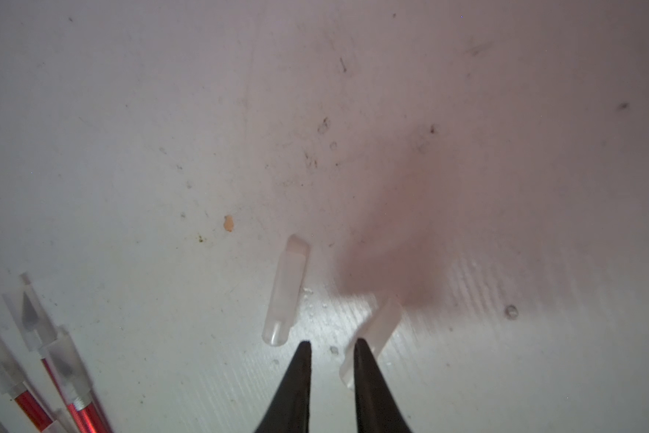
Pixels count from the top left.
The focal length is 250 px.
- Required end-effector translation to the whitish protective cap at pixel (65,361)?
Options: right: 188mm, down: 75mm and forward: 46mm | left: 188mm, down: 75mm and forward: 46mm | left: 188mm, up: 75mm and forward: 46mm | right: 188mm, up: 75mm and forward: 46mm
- left: 188mm, down: 75mm and forward: 46mm
